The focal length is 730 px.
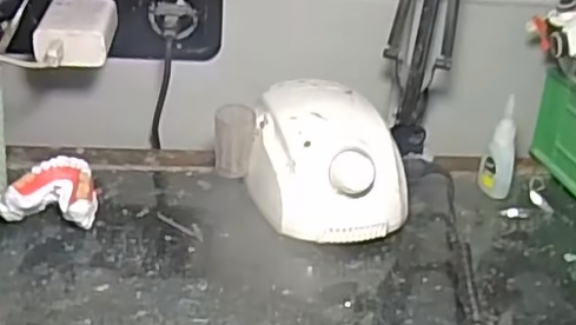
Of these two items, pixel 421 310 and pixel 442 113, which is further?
pixel 442 113

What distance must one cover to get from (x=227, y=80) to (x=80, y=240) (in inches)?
8.07

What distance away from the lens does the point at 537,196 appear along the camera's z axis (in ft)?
1.98

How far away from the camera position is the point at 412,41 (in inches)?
22.77

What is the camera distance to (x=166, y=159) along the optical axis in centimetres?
63.1

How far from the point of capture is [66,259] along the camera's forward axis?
0.49 m

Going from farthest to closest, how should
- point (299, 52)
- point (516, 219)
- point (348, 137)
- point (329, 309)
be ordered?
point (299, 52) → point (516, 219) → point (348, 137) → point (329, 309)

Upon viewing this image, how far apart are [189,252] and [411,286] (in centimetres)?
15.4

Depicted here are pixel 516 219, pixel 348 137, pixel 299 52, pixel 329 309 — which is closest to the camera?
pixel 329 309

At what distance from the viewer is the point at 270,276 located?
49.3cm

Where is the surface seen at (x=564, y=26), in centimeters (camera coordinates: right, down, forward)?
(21.6, -10.6, 56.8)

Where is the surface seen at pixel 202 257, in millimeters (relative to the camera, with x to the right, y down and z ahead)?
(-59, 65, 507)

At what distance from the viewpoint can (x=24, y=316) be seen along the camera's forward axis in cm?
44.0

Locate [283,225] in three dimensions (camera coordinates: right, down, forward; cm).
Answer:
(-0.3, 4.5, 52.4)

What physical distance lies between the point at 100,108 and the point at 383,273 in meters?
0.30

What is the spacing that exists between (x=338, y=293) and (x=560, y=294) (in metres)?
0.15

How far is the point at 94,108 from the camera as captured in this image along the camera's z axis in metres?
0.66

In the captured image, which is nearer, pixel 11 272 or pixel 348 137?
pixel 11 272

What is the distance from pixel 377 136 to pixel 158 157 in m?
0.20

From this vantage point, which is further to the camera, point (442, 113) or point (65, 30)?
point (442, 113)

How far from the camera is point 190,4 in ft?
2.01

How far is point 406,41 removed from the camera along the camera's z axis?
0.58m

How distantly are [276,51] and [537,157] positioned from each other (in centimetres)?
26.4
